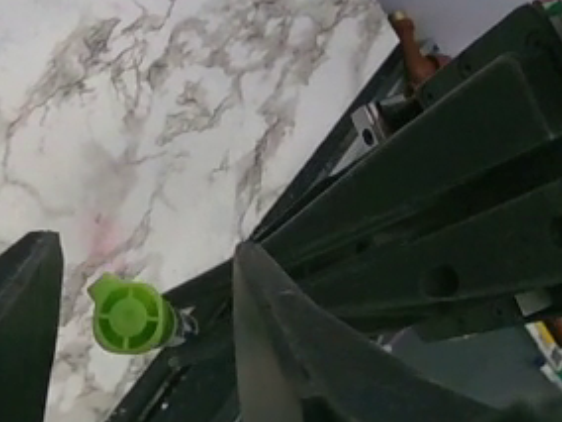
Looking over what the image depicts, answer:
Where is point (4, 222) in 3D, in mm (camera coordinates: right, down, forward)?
(-182, 8, 496)

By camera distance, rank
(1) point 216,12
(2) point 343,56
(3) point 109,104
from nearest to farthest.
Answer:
(3) point 109,104 < (1) point 216,12 < (2) point 343,56

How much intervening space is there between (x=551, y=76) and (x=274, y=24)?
546 mm

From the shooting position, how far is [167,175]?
59.9 cm

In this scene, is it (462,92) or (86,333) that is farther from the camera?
(86,333)

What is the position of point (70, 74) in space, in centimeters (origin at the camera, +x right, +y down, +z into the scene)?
(-15.2, -9.9, 54.2)

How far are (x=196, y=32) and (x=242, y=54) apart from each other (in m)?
0.052

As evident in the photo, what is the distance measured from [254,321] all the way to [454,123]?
0.319ft

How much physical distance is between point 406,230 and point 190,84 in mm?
447

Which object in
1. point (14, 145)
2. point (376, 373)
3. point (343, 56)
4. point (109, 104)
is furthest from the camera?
point (343, 56)

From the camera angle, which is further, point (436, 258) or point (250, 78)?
point (250, 78)

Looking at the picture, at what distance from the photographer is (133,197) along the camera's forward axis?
0.573 meters

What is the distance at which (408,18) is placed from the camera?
0.850 meters

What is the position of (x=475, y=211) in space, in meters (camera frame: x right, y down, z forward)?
(0.046, 0.000, 0.196)

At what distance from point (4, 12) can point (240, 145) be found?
230 millimetres

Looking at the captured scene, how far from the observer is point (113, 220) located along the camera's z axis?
0.560m

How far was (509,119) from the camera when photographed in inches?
7.05

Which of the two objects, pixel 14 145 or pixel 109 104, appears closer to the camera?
pixel 14 145

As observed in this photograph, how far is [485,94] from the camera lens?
0.182 metres

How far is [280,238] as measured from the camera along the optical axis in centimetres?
21.2

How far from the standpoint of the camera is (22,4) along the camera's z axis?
20.39 inches

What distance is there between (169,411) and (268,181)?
21.1cm

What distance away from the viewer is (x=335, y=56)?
761mm
